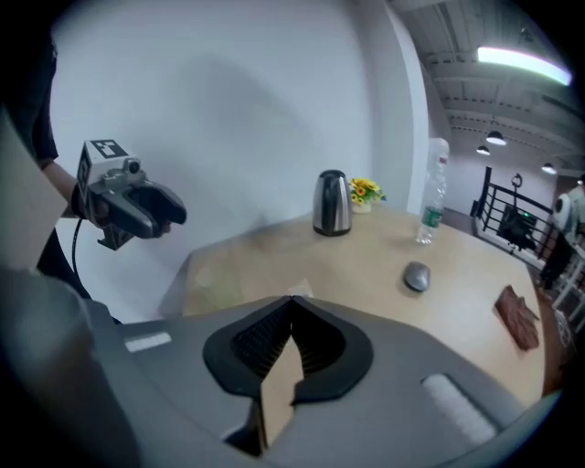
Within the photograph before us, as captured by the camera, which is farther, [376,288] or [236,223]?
[236,223]

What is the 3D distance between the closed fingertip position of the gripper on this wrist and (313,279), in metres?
0.234

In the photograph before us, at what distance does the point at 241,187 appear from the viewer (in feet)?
1.701

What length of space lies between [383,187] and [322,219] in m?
0.862

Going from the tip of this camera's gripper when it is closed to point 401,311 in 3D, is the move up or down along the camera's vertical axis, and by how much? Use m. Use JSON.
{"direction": "down", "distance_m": 0.108}

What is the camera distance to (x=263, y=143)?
493 mm

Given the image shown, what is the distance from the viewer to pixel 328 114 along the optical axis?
57.3cm

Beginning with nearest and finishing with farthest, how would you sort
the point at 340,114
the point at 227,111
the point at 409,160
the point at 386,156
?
1. the point at 227,111
2. the point at 340,114
3. the point at 409,160
4. the point at 386,156

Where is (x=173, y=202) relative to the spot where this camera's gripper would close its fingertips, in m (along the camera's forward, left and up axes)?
(0.048, 0.161, 0.092)

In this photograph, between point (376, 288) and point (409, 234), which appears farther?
point (409, 234)

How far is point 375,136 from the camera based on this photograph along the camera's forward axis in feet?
2.613

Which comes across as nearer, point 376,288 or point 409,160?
point 376,288

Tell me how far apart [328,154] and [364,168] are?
1.153ft

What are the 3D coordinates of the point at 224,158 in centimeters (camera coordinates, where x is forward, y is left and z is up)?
(44.5, 25.6, 26.6)

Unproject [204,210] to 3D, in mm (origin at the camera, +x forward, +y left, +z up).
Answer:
(474, 344, 77)

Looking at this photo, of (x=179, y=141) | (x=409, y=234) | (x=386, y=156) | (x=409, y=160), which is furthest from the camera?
(x=386, y=156)

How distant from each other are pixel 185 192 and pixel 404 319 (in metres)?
0.714

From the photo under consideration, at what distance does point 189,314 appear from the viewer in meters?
0.242

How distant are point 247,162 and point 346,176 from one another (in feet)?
1.940

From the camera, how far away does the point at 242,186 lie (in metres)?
0.519

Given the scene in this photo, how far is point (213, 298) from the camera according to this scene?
0.945ft

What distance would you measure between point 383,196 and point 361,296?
0.560 m

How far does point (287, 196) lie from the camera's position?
63.8cm

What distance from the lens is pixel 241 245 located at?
1.634ft

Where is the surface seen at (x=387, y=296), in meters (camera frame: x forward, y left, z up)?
(0.248, -0.201, -0.143)

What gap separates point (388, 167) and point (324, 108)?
2.199 feet

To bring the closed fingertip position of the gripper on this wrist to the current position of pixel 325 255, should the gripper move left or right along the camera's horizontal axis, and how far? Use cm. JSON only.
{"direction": "right", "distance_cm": 10.2}
